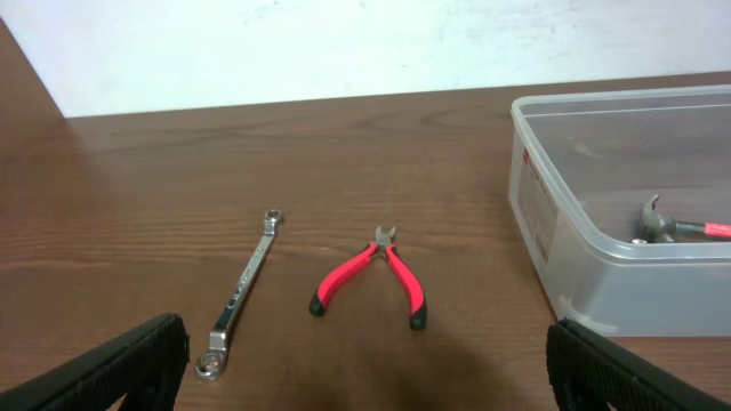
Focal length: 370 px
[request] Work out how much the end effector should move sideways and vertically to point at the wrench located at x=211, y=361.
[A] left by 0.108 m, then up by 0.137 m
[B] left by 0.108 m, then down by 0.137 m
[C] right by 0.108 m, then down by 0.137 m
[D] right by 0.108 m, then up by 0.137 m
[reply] [B]
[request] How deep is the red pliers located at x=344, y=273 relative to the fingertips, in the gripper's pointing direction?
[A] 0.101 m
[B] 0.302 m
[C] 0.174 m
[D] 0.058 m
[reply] [C]
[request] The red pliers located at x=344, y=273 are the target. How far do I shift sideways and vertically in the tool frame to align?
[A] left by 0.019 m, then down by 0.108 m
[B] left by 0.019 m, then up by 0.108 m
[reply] [A]
